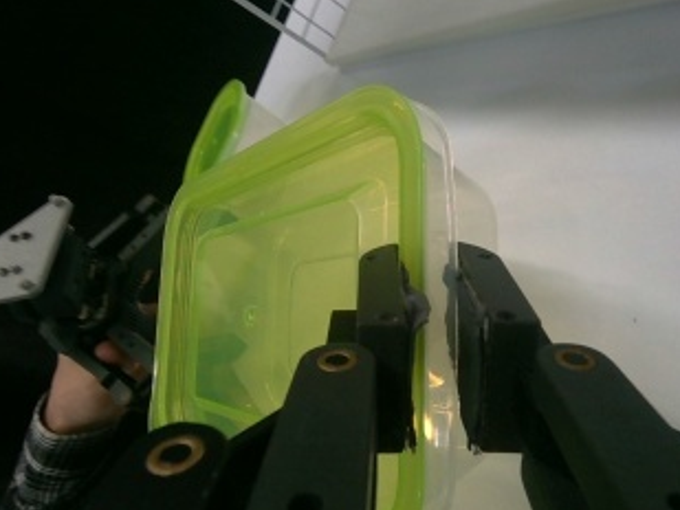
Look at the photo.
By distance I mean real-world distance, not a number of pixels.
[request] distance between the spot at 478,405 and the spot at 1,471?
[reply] approx. 145.4 centimeters
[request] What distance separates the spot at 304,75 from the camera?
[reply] approx. 43.9 centimeters
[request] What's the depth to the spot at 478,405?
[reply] approx. 7.8 centimeters
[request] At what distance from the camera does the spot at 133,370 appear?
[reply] approx. 29.5 centimeters
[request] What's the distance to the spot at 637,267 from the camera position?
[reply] approx. 14.3 centimeters
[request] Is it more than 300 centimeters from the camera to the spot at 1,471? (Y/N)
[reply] N
